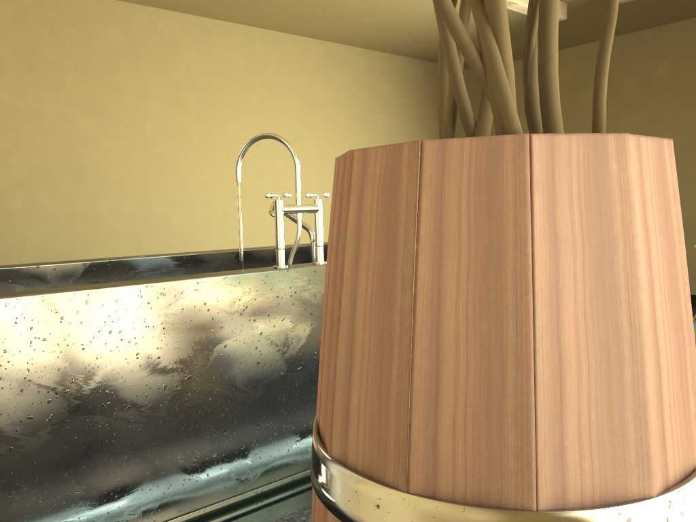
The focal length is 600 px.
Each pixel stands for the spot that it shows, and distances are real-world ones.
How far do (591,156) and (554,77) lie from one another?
3.4 inches

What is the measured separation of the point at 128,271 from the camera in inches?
103

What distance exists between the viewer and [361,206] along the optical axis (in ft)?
0.98

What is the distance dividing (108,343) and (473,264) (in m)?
1.55

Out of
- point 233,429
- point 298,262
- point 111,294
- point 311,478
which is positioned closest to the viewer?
point 311,478

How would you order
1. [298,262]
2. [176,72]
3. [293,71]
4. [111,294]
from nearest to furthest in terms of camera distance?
[111,294] → [298,262] → [176,72] → [293,71]

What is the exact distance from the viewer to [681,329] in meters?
0.29

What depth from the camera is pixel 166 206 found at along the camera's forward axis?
5.20 metres

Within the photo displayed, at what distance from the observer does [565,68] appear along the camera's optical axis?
6.79 m

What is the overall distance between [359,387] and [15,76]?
4992 mm

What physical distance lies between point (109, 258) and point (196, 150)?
9.58ft

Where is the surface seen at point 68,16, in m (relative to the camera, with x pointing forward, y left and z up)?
(4.64, 2.15, 1.81)

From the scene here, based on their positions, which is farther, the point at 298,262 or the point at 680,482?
the point at 298,262

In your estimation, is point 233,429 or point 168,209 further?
point 168,209

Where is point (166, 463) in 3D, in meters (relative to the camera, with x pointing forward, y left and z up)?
(1.74, 0.52, -0.61)

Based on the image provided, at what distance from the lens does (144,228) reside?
5.09 metres

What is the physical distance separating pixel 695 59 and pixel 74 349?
6179 millimetres

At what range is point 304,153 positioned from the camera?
610cm

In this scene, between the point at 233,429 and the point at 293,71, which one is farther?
the point at 293,71

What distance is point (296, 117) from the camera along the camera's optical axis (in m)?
6.02

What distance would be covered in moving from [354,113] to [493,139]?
252 inches

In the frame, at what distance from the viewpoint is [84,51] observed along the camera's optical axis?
4.73m

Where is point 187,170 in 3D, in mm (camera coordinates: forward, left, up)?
(5307, 1415, 718)
